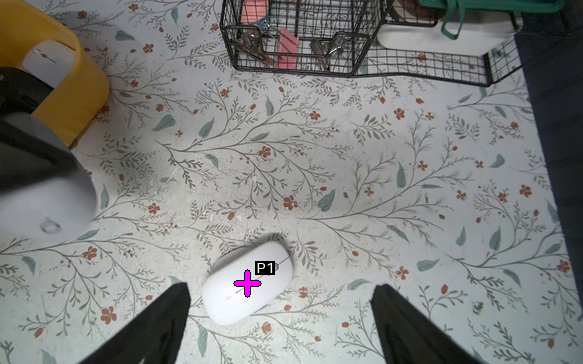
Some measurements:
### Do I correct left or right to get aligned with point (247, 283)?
Left, I think.

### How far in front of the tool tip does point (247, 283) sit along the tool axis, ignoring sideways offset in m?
0.093 meters.

